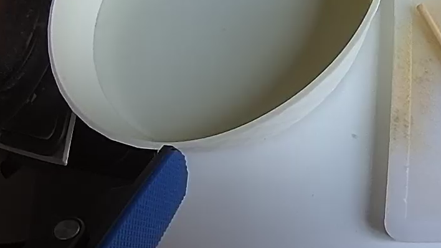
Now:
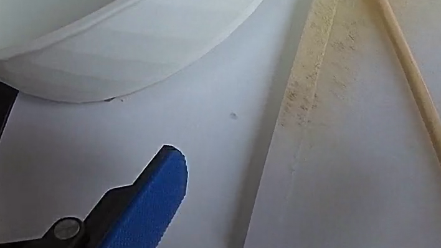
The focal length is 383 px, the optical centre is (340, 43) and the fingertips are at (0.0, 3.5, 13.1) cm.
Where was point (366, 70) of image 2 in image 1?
[440, 94]
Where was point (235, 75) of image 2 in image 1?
[346, 107]
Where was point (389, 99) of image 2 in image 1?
out of view
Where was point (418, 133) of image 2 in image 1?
out of view
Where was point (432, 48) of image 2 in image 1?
out of view
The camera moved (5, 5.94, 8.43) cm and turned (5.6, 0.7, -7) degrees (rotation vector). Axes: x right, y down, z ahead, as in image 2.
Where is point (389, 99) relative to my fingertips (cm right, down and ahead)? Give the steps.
Match in image 1: out of view, so can't triangulate
Estimated depth ≈ 17.3 cm
Right of the camera = (x − centre x) × depth ÷ focal length = (389 − 340) × 17.3 ÷ 383 = 2.2 cm
Down from the camera = (y − centre y) × depth ÷ focal length = (99 − 43) × 17.3 ÷ 383 = 2.5 cm
From the fingertips = (right, down, depth) − fingertips = (2.2, 2.5, 17.3) − (0.0, 3.5, 13.1) = (2.2, -1.0, 4.2) cm
Would closing now pinch that exact spot? no
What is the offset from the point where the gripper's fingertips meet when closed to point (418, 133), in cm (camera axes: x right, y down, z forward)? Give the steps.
Match in image 1: out of view, so can't triangulate
Estimated depth ≈ 16.4 cm
Right of the camera ≈ 3.5 cm
Down from the camera ≈ 4.0 cm
From the fingertips = (right, down, depth) − fingertips = (3.5, 4.0, 16.4) − (0.0, 3.5, 13.1) = (3.5, 0.5, 3.3) cm
Would closing now pinch that exact spot? no
